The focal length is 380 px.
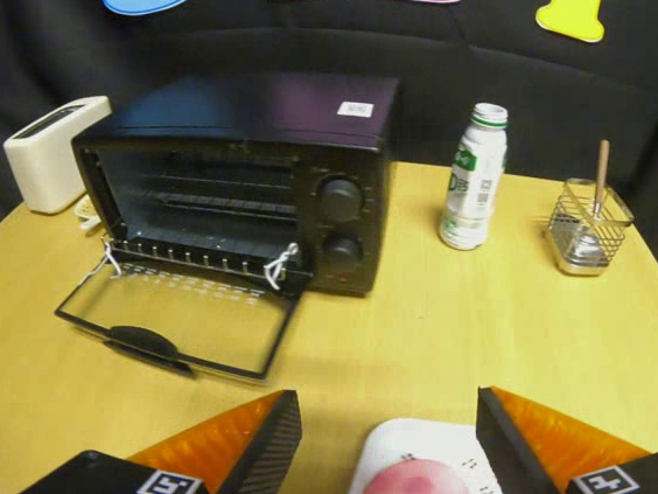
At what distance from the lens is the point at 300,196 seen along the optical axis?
327 millimetres

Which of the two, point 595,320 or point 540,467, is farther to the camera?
point 595,320

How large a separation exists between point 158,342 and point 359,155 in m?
0.26

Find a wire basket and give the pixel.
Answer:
(588, 225)

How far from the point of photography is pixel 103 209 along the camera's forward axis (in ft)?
1.33

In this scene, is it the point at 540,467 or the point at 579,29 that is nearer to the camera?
the point at 540,467

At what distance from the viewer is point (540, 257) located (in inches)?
17.37

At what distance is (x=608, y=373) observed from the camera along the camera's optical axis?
29.5cm

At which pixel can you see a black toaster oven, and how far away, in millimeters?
(244,179), 490 millimeters

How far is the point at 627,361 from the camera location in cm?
30.0

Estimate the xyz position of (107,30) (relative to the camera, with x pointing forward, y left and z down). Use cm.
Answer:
(59.9, 51.7, -52.5)

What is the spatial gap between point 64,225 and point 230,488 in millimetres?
652

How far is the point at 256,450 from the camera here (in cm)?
10.0

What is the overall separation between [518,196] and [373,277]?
0.33 m

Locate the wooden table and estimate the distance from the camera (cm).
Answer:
(454, 331), 36.5 cm

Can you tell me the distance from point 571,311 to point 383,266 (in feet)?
0.76

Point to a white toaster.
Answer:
(51, 152)

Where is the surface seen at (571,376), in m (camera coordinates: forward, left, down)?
(0.301, -0.232, 0.151)

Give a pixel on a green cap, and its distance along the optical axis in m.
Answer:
(489, 117), 0.361 m

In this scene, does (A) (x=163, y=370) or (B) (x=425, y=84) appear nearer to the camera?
(A) (x=163, y=370)

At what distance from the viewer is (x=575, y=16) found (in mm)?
499

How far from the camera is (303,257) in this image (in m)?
0.38
